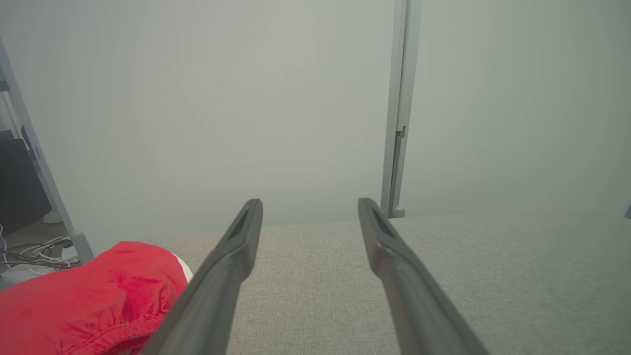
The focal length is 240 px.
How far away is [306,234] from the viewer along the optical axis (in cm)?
42.1

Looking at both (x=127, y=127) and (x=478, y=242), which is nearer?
(x=478, y=242)

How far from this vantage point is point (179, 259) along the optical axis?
34.2 centimetres

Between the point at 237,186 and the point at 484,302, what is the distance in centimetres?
61.3

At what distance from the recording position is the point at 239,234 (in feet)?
0.277

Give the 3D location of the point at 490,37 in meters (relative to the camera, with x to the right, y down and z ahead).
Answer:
(0.473, -0.406, 0.622)

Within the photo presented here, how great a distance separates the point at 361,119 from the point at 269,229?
0.406m

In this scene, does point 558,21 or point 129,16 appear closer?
point 129,16

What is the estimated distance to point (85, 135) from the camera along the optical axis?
23.71 inches

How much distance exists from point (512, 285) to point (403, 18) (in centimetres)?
62.8

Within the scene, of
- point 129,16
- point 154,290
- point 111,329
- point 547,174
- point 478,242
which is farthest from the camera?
point 547,174

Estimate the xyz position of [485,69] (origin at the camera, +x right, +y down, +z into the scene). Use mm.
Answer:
(476, -331, 653)

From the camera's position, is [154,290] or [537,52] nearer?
[154,290]

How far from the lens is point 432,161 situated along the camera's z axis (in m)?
0.739

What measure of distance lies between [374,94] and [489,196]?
21.00 inches

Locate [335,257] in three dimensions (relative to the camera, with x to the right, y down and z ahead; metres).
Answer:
(0.030, 0.101, 0.349)

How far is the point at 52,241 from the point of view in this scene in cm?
90.0

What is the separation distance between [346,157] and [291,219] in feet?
0.835

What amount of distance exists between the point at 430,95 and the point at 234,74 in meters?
0.530

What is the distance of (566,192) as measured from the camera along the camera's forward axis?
31.92 inches

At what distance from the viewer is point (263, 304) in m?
0.273

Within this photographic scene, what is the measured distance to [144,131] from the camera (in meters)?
0.617

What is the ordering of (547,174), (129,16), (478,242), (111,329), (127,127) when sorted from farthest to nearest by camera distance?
1. (547,174)
2. (127,127)
3. (129,16)
4. (478,242)
5. (111,329)
